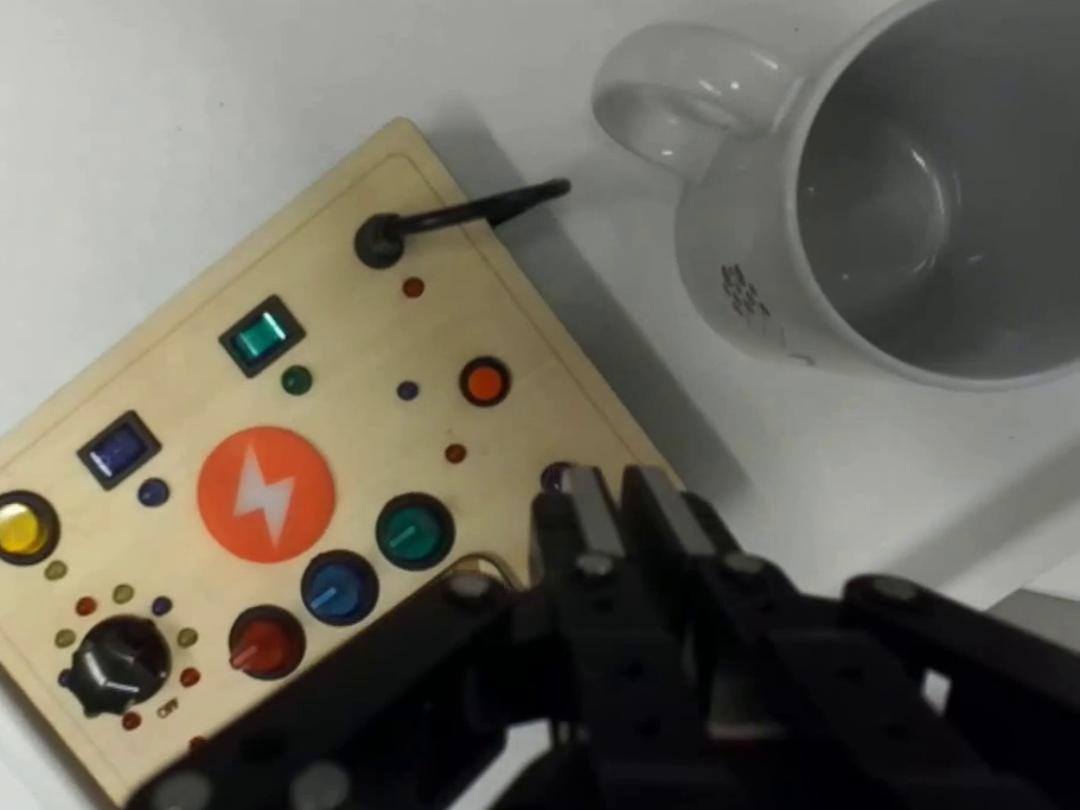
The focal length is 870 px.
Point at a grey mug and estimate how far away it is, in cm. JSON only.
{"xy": [973, 212], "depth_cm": 23.9}
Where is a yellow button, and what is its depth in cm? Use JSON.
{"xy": [17, 529], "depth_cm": 25.6}
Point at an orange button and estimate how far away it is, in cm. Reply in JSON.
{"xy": [484, 380], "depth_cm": 24.4}
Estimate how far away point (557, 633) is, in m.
0.116
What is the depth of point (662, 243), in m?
0.265
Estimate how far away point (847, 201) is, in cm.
25.4
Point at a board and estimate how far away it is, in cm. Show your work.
Position in the image: (357, 438)
Endpoints: (18, 685), (538, 295)
Size in the image = sqrt((538 - 18)**2 + (685 - 295)**2) = 650 px
Real size ~ 19.5 cm
Distance from the camera = focal length * real size / size in the image = 870 * 19.5 / 650 = 26.1 cm
